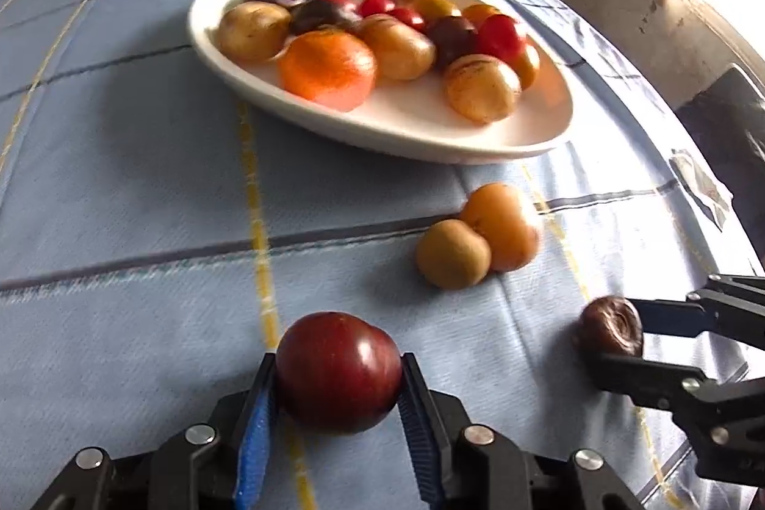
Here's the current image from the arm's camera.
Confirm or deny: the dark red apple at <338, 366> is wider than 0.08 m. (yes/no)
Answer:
No
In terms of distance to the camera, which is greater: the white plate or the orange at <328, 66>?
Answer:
The white plate
